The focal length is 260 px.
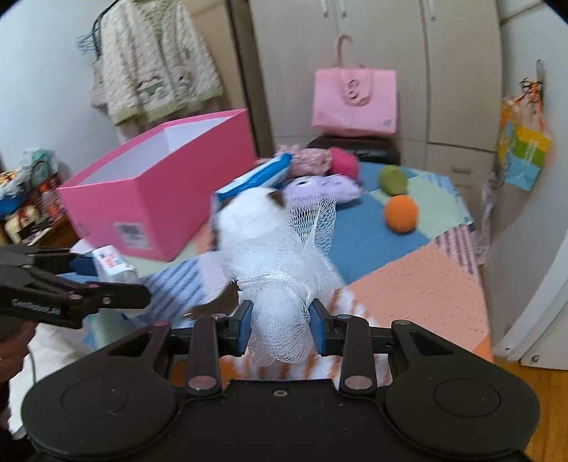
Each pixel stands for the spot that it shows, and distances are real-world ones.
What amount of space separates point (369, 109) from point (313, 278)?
91.7 centimetres

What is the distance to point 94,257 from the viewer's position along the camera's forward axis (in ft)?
0.657

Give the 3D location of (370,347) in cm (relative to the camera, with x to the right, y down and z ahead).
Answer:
(2.7, 3.0, 7.3)

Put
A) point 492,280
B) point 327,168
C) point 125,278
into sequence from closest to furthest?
point 125,278
point 327,168
point 492,280

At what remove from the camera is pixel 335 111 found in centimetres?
88.5

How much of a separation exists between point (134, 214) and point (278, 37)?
1039 millimetres

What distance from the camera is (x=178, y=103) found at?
3.213 ft

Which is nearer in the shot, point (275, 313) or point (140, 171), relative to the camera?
point (275, 313)

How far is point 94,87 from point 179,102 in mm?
708

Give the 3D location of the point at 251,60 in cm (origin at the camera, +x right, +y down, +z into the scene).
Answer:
(-13.6, -89.9, 104.3)

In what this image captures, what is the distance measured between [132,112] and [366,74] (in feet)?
2.974

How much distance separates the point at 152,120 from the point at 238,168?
78.4 cm

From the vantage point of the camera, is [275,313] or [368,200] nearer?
[275,313]

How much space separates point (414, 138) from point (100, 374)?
1199mm

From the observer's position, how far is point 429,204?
320 mm

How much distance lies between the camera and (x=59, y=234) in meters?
0.881

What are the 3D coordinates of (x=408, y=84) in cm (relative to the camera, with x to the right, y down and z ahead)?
(51.0, -64.6, 81.4)

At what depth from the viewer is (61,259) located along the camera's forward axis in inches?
7.35

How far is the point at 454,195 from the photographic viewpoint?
0.340 m

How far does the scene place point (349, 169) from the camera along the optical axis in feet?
1.099

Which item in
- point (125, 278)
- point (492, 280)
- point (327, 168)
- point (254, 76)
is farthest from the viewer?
point (254, 76)

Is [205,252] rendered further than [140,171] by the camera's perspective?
No

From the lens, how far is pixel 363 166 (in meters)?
0.434
